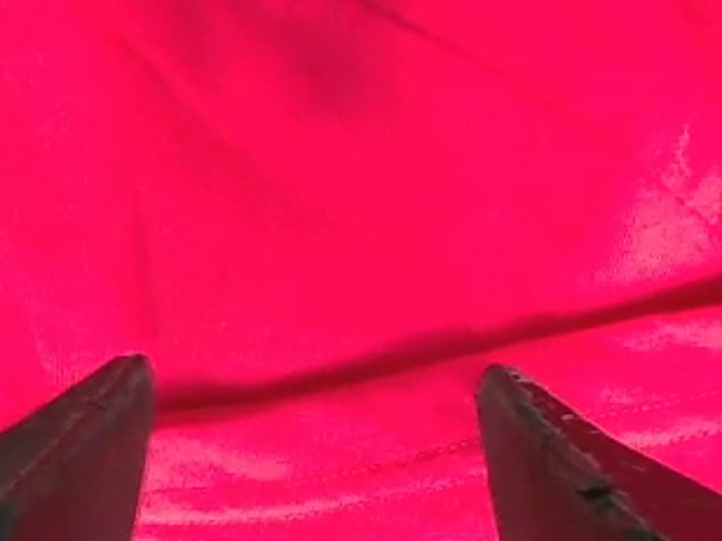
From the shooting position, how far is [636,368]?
0.491ft

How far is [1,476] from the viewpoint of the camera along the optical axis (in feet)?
0.304

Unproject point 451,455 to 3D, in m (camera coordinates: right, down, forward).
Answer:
(0.015, 0.031, 0.154)

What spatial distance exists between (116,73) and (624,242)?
0.267 ft

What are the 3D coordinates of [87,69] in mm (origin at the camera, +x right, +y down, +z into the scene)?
(-39, -29, 130)

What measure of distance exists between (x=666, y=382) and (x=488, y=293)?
0.032 m

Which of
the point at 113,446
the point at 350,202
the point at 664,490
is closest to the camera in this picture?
the point at 664,490

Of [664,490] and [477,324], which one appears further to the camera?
[477,324]

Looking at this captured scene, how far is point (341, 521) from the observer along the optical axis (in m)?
0.160

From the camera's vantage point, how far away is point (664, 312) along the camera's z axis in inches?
5.83

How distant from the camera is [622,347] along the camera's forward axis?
14.9cm

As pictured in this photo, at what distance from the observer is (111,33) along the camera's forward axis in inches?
5.13

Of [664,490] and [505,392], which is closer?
[664,490]

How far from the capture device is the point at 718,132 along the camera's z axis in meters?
0.139

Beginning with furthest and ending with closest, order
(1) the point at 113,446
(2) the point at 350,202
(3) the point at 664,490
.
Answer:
(2) the point at 350,202 → (1) the point at 113,446 → (3) the point at 664,490

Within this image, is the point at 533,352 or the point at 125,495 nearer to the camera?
the point at 125,495

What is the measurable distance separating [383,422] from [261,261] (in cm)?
3.4

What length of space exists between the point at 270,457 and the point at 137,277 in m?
0.038

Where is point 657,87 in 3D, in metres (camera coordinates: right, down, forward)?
(0.044, -0.027, 0.138)

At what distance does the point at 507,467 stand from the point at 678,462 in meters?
0.040

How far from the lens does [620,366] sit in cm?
15.0

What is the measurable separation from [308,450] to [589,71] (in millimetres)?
75

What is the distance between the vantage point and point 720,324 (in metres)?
0.145
